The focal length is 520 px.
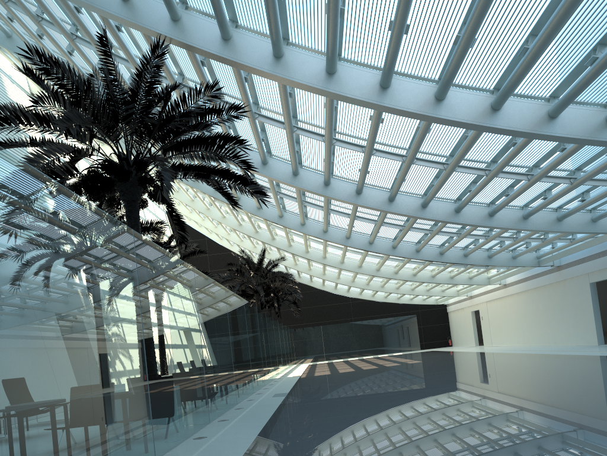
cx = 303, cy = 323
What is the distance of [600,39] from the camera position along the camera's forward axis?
715 cm

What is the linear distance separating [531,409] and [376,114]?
243 inches

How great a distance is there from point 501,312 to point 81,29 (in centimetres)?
2359

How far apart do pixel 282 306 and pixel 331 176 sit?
2506cm

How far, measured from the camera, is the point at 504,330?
91.5ft

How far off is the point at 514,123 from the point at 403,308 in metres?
31.1

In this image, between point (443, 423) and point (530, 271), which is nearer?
point (443, 423)

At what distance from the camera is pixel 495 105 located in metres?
8.61

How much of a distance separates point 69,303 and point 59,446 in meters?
1.14

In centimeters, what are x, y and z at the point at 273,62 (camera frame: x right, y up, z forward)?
(-52, 451, 889)

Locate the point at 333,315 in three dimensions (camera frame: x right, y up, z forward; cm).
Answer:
(229, 67, 3962)

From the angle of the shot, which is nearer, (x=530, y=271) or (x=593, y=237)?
(x=593, y=237)

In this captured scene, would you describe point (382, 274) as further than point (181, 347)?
Yes

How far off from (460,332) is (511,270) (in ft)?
37.3

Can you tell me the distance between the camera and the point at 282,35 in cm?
891

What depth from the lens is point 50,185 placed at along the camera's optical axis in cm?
412

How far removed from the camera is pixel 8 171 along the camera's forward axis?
3.55 m

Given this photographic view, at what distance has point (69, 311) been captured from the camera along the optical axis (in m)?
4.21

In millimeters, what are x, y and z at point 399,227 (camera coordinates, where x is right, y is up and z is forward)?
(3328, 3354, 17967)

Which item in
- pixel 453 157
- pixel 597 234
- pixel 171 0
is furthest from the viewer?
pixel 597 234

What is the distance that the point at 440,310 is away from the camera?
39.3 metres

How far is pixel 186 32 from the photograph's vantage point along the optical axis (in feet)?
29.4

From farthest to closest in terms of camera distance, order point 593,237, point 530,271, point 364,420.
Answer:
1. point 530,271
2. point 593,237
3. point 364,420
